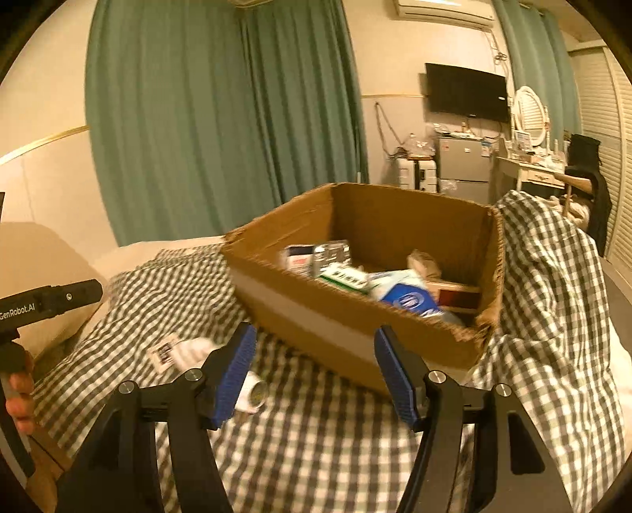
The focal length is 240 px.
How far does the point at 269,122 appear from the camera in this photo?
75.41 inches

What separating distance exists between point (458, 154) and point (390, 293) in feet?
5.304

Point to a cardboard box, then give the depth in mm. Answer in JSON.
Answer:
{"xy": [356, 316], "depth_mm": 172}

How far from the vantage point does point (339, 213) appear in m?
0.415

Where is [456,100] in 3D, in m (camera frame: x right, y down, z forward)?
(1.103, -1.289, 1.340)

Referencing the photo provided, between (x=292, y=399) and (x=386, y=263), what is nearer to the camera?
(x=292, y=399)

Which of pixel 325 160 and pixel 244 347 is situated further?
pixel 325 160

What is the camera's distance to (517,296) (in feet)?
0.811

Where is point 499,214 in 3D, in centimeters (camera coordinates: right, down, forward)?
(22.1, -6.0, 22.7)

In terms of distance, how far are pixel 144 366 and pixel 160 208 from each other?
103.3cm

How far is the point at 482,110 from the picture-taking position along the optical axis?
1.296 metres

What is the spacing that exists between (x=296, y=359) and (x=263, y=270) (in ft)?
0.451

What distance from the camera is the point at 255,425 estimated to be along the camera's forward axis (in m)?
0.222

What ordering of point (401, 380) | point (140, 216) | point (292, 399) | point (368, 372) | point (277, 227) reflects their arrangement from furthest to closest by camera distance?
point (140, 216) > point (277, 227) > point (292, 399) > point (368, 372) > point (401, 380)

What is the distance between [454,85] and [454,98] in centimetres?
12.3

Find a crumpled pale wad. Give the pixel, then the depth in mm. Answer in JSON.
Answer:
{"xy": [425, 263], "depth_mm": 342}

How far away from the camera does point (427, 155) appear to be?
1.406 m

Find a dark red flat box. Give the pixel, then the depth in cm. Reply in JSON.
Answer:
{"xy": [458, 295], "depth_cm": 23.1}

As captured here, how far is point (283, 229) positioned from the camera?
342 mm

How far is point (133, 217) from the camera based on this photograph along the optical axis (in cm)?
89.8

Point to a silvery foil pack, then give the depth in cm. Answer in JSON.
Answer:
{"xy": [331, 255], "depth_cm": 35.5}
